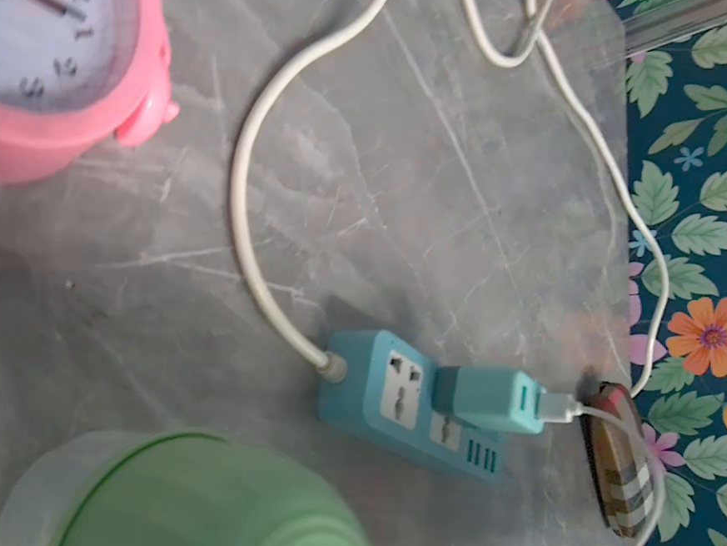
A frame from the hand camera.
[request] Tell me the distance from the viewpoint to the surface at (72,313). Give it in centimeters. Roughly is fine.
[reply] around 19 cm
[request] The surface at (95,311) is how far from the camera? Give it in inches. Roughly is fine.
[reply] around 8 in
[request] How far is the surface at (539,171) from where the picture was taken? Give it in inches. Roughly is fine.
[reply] around 22 in
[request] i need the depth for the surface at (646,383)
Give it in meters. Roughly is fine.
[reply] around 0.79 m
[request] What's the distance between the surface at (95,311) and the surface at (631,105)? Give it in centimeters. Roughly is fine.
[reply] around 83 cm
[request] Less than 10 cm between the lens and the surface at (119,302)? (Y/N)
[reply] N
